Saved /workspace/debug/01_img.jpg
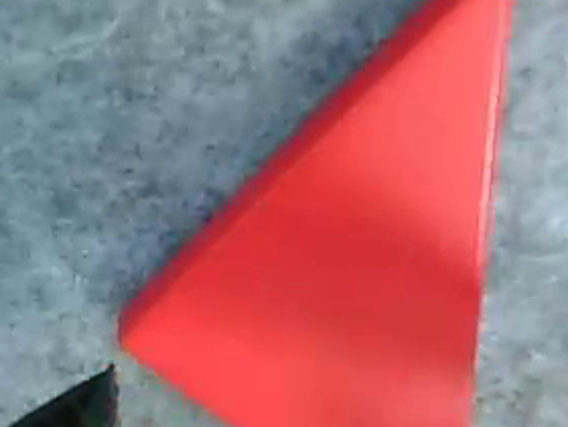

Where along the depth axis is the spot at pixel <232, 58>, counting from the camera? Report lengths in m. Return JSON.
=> {"answer_m": 0.113}
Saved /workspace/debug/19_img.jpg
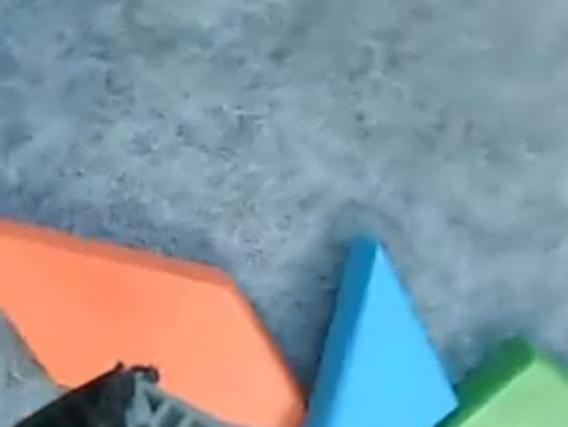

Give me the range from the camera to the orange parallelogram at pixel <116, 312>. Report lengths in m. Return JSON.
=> {"answer_m": 0.147}
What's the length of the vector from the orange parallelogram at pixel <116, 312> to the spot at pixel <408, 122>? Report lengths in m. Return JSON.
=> {"answer_m": 0.055}
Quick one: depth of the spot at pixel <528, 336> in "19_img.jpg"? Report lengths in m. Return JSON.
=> {"answer_m": 0.163}
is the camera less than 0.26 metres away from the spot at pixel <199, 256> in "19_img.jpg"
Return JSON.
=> {"answer": true}
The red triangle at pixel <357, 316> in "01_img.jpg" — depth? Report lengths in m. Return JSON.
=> {"answer_m": 0.121}
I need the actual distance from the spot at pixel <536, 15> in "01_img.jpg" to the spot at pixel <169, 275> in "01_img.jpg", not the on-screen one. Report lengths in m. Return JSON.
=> {"answer_m": 0.054}
